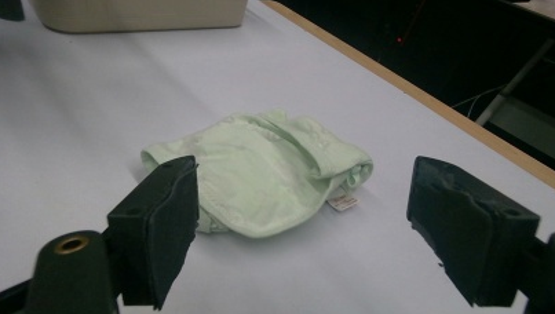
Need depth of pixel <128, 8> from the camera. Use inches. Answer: 12.8 inches
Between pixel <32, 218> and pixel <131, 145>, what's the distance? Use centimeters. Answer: 7.6 centimeters
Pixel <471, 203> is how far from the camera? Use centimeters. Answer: 7.1 centimeters
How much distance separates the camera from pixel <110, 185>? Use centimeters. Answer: 19.2 centimeters
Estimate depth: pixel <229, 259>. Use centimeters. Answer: 17.5 centimeters
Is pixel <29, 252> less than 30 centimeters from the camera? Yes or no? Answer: yes
